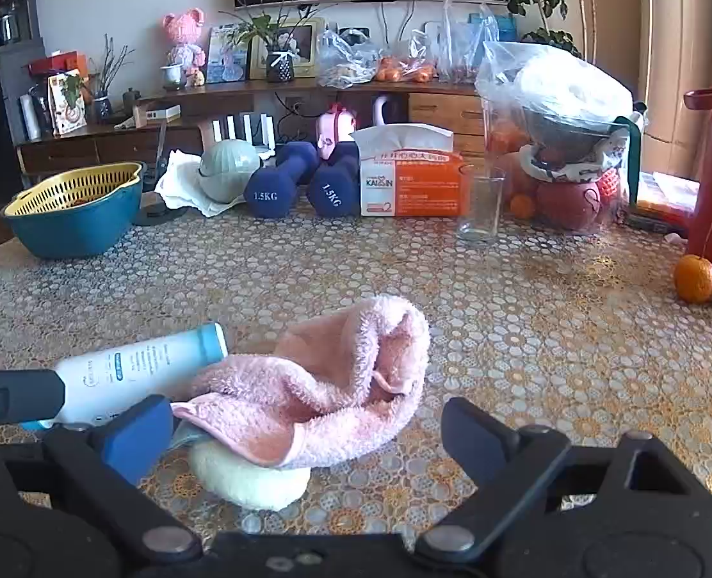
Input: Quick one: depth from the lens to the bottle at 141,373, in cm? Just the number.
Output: 27.3
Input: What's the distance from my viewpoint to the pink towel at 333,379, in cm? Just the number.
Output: 27.1
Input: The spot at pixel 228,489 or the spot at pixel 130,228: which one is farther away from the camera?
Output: spot at pixel 130,228
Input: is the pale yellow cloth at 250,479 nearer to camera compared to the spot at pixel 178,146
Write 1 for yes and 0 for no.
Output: 1
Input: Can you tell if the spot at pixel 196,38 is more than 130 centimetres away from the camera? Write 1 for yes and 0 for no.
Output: 1
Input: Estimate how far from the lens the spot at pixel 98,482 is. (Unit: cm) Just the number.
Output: 6.3
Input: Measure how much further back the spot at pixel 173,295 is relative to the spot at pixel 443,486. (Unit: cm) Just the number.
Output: 17.9
